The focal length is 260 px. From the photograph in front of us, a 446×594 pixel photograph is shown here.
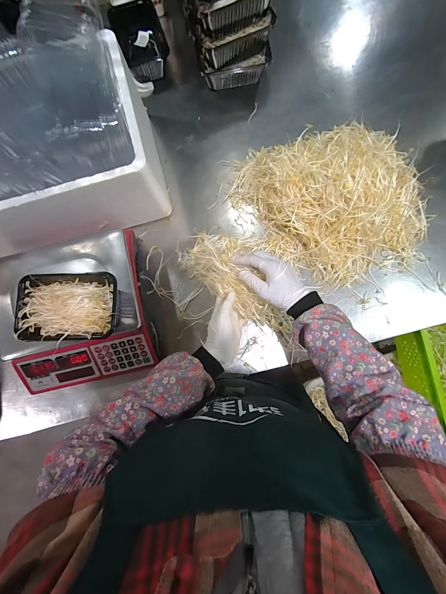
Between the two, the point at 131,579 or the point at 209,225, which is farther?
the point at 209,225

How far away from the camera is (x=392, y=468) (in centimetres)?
26.4

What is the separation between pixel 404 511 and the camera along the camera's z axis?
214 mm

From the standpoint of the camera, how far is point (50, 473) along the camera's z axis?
303 mm

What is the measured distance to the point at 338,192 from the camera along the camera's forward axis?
21.34 inches

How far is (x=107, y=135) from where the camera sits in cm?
42.9

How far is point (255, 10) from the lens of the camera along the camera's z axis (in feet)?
1.748

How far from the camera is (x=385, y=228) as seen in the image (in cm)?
58.0

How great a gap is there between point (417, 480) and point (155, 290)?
55.6cm

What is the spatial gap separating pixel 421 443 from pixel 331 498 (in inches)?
5.43

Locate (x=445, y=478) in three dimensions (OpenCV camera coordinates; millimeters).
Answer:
(214, 174, 248)

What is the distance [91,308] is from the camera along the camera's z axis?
467 mm

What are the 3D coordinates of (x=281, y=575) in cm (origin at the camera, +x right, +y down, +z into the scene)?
(4.2, 20.2, 18.7)

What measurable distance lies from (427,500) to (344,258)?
1.444 ft

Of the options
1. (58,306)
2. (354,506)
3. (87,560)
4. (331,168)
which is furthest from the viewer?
(331,168)

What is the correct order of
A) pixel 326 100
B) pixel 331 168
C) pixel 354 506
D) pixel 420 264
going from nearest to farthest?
pixel 354 506, pixel 331 168, pixel 420 264, pixel 326 100

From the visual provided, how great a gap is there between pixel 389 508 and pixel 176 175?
0.726 m

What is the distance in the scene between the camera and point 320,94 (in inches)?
26.80

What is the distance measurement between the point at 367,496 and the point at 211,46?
0.827 metres

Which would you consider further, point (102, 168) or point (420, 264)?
point (420, 264)

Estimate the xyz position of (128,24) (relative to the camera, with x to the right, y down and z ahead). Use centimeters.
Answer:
(-25.9, -75.0, 71.1)

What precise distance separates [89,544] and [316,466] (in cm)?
21.2

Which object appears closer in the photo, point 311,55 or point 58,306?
point 58,306
